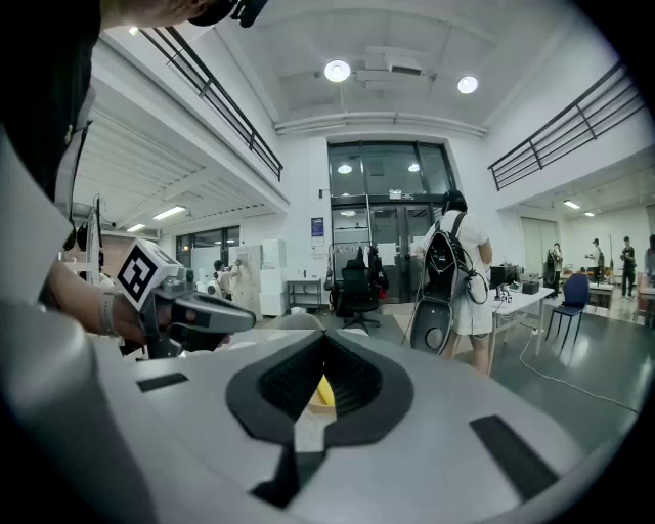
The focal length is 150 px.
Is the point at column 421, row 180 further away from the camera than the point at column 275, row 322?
yes

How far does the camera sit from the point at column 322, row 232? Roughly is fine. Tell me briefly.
3.6 metres or so.

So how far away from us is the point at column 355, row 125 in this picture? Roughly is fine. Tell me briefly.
I'd estimate 3.5 metres.

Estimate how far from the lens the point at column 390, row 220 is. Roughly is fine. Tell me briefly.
The camera is 3.7 metres from the point at column 390, row 220.

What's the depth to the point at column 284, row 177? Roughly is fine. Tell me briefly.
I'd say 3.8 metres.

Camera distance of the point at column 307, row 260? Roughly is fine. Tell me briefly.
Estimated at 3.6 metres.

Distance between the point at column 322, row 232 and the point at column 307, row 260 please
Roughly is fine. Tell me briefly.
It's about 0.7 metres.

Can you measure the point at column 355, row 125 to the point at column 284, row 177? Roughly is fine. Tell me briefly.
They're about 2.5 metres apart.

